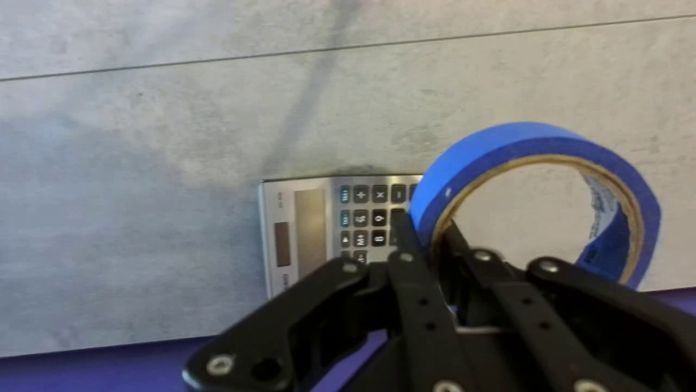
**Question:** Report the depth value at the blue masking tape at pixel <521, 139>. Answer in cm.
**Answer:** 13.3cm.

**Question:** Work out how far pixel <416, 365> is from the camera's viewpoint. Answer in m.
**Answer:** 0.075m.

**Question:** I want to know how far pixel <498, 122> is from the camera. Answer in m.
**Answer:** 0.296m.

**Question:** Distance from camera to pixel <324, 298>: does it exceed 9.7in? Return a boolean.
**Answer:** False

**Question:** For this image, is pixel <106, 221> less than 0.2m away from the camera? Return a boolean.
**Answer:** False

